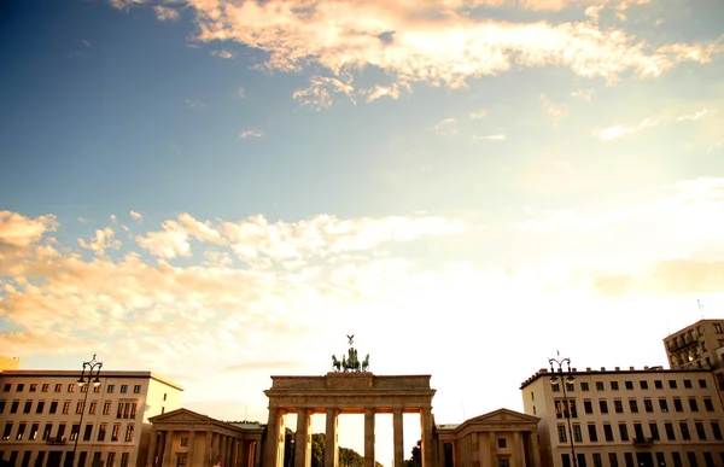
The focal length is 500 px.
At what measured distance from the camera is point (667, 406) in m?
70.3

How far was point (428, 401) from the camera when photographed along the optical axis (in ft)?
252

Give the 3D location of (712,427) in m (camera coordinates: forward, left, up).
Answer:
(68.88, -48.71, -26.99)

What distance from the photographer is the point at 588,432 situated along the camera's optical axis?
2739 inches

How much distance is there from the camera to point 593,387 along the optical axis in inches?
2832

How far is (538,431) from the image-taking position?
75.1 m

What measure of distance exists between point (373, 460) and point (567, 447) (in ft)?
91.0

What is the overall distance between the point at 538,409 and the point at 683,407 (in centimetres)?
1950

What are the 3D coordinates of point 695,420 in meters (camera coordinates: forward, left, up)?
(69.31, -46.65, -26.15)

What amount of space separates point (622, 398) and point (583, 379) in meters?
5.62

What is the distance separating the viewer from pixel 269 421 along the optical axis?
77.0 m

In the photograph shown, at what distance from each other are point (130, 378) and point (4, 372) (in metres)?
19.3

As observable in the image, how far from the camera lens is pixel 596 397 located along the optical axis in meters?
71.4

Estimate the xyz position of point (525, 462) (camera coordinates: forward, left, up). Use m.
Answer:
(66.88, -22.06, -30.93)

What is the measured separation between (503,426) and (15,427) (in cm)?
7033

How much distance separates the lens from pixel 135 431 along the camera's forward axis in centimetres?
7275

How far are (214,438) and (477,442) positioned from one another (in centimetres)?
3702

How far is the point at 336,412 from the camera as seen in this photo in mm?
77875
